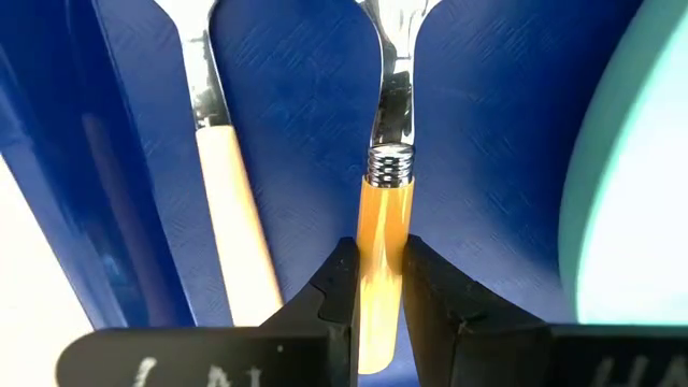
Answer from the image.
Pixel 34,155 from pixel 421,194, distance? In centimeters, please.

11.8 centimeters

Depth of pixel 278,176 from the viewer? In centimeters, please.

11.5 centimeters

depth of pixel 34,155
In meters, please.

0.093 meters

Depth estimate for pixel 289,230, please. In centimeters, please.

12.6 centimeters

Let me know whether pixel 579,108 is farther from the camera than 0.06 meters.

yes

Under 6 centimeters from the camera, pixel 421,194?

no

